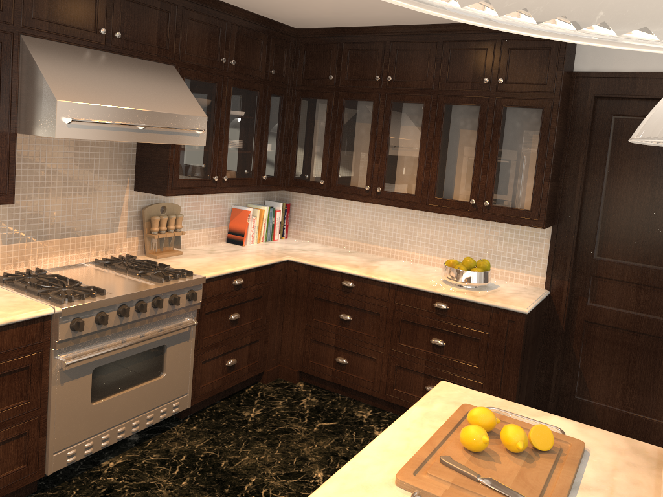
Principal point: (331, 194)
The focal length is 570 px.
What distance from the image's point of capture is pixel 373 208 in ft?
14.6

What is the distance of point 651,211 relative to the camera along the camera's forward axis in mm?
3537

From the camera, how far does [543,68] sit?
347cm

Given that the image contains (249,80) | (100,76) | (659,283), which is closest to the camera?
(100,76)

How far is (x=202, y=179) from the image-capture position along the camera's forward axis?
3.74m

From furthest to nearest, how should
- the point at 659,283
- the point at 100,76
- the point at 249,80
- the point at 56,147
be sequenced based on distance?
the point at 249,80 → the point at 659,283 → the point at 56,147 → the point at 100,76

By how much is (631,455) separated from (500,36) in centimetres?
259

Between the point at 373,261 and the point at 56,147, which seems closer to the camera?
the point at 56,147

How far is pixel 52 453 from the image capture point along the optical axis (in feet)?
8.74

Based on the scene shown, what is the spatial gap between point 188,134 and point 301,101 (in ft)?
4.59

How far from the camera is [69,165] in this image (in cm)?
324

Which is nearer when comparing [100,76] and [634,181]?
[100,76]

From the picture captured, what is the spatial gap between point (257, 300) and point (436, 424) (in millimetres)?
2273

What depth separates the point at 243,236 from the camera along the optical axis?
4343 millimetres

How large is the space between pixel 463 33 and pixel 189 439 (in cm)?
300

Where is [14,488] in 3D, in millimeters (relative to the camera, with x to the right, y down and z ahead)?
(-1412, 1313, 2548)

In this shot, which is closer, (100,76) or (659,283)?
(100,76)

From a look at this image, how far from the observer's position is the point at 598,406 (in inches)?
146

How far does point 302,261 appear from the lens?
405 cm

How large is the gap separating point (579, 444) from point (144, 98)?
8.10ft

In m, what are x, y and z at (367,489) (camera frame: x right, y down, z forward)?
(0.09, 0.74, 1.43)

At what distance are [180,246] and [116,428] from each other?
1250 millimetres

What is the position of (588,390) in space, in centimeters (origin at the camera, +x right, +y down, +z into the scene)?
(169, 129, 376)
